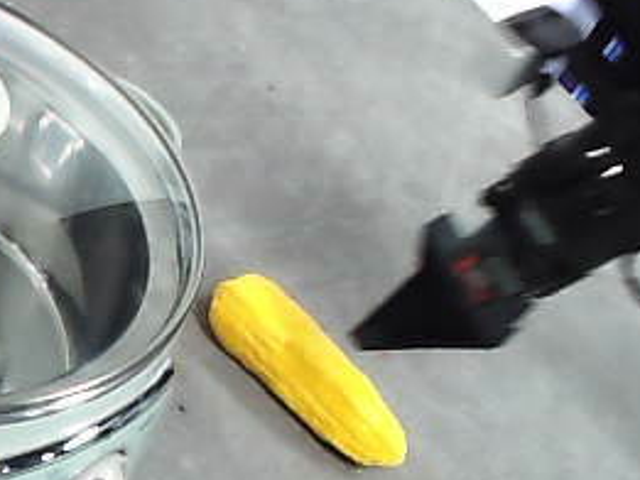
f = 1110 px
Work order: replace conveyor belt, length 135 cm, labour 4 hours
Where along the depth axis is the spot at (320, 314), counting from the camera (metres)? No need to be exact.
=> 0.67 m
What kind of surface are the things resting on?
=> A plain grey surface
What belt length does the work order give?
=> 135 cm
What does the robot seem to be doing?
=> Reaching for or releasing the yellow object
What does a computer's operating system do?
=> It manages the computer's hardware and lets other programs run.
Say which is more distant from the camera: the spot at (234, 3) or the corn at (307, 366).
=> The spot at (234, 3)
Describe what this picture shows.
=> A black robot gripper is near a yellow, elongated object that looks like corn, beside a pot with a clear glass lid.
